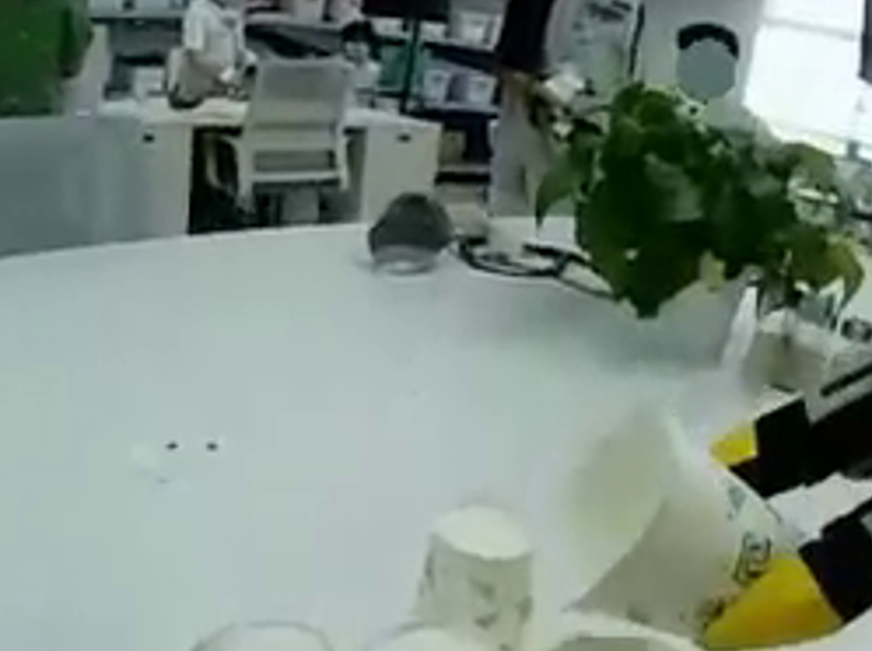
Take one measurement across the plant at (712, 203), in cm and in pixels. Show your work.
Real size ≈ 20.7 cm
Opposite edges: (675, 296), (741, 133)
Size in the image = √((741 - 675)² + (296 - 133)²) = 176 px
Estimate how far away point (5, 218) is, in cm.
81.2
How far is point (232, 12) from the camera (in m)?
3.567
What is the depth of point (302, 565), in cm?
43.5
